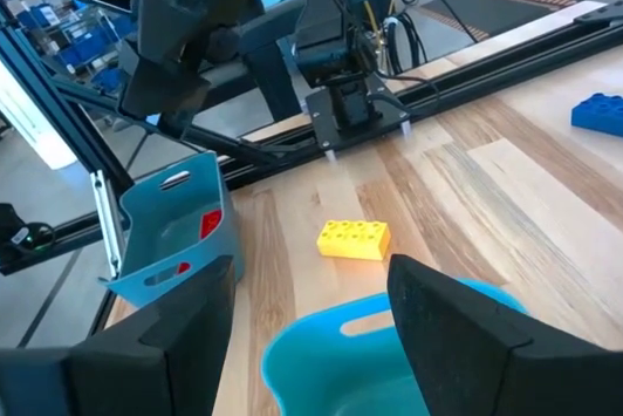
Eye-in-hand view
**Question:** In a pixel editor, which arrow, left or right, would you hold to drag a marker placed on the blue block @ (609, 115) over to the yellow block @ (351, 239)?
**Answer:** Left

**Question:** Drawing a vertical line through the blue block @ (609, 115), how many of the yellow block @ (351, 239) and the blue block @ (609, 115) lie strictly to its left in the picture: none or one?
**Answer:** One

